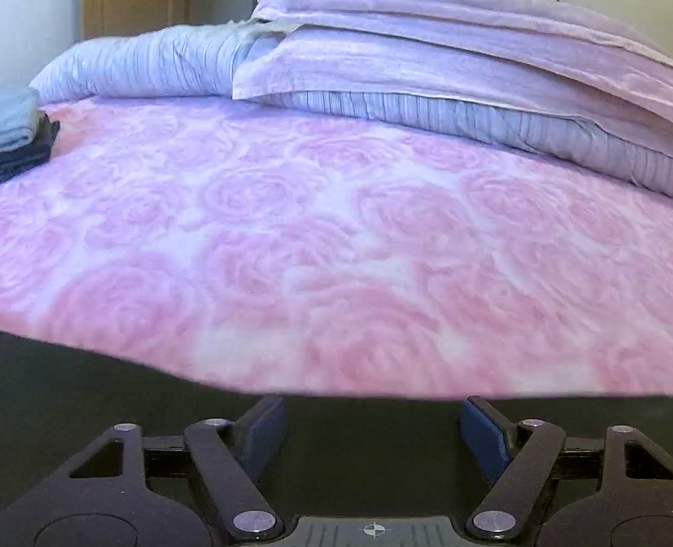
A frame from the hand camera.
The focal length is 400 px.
Euclidean distance point (330, 30) to point (326, 276) (cm) = 44
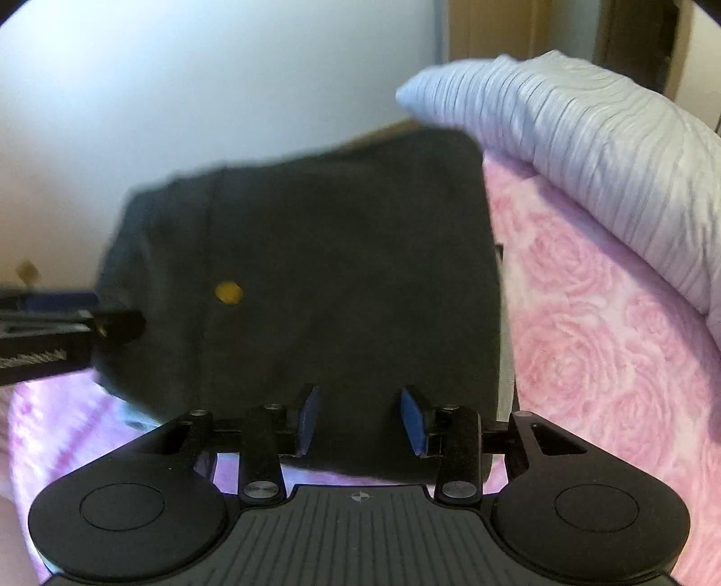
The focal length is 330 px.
Euclidean distance point (369, 352) to point (88, 239) (cm) = 130
